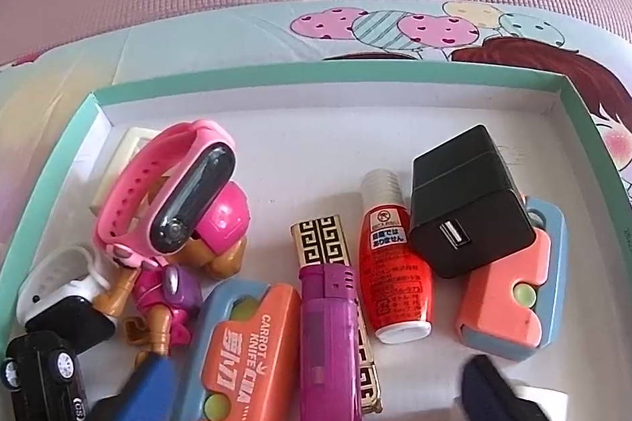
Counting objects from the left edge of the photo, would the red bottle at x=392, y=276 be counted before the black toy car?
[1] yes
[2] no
2
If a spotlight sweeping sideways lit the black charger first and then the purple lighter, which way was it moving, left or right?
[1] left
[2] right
1
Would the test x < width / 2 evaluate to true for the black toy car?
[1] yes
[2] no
1
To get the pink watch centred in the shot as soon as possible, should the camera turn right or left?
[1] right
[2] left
2
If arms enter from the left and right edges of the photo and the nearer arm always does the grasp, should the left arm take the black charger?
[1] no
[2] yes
1
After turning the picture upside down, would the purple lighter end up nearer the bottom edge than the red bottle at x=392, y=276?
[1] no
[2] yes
1
